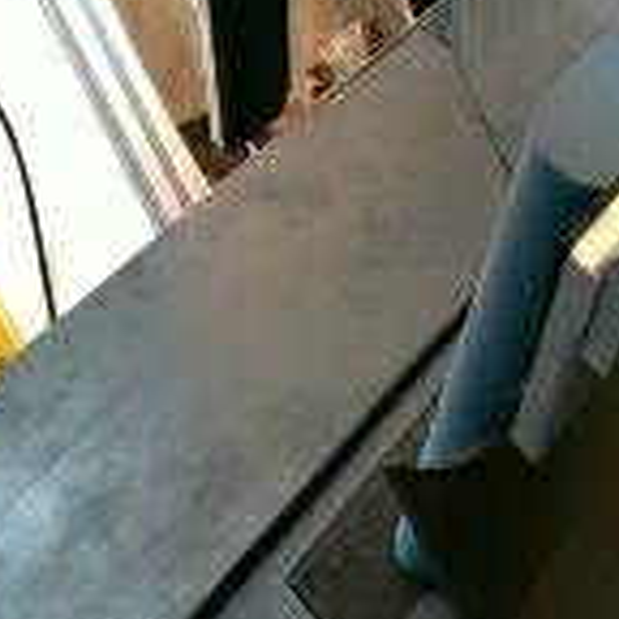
1. Less than 60 cm between the lens and the point at column 36, row 612? Return a boolean.
True
2. depth of the point at column 144, row 169 relative to the point at column 251, row 474, how much more
(in cm)
18.6 cm.
3. What's the camera depth reading for the point at column 539, row 178 in cm?
12.7 cm.
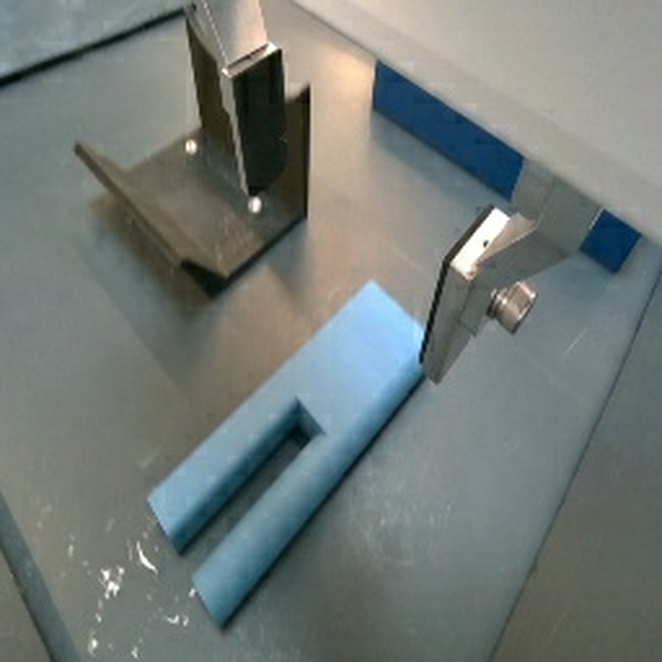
4. Less than 16 cm between the lens and the point at column 546, row 355? Return a boolean.
False
5. What's the camera depth reading for the point at column 396, row 329 in cm?
22.7 cm.
